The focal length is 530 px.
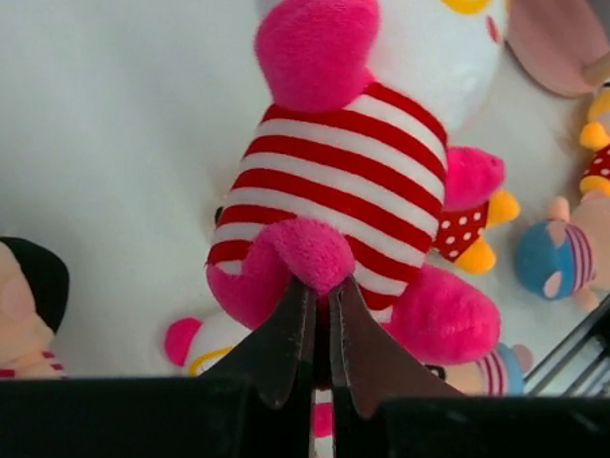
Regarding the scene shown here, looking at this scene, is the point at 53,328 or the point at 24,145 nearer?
the point at 53,328

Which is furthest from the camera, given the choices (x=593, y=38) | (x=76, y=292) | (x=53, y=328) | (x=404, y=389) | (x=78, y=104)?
(x=593, y=38)

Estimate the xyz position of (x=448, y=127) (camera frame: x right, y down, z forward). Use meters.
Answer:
(0.049, -0.035, 0.179)

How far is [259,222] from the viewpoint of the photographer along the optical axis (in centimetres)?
15.3

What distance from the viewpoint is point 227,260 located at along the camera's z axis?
15.6 cm

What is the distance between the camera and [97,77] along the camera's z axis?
1.714ft

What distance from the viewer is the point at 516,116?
2.302 ft

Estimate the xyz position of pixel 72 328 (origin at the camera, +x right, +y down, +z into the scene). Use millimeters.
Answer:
(-200, 86, 459)

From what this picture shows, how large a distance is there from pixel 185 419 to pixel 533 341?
2.158ft

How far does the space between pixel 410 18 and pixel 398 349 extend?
11.3 cm

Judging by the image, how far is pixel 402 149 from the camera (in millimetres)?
161

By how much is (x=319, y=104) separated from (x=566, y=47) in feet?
2.361

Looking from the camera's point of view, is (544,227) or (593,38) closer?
(544,227)

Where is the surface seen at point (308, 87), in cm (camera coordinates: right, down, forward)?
(0.1, -4.2, 15.5)

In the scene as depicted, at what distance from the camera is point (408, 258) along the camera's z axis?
0.167m

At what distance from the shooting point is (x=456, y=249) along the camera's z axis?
565mm

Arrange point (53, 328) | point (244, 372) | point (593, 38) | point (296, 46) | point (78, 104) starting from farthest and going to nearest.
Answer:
1. point (593, 38)
2. point (78, 104)
3. point (53, 328)
4. point (296, 46)
5. point (244, 372)

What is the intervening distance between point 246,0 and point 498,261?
0.425 m

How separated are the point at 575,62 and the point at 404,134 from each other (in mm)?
704

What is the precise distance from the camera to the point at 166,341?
45.9cm

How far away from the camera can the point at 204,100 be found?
0.555 m

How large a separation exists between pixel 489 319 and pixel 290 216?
0.267 feet
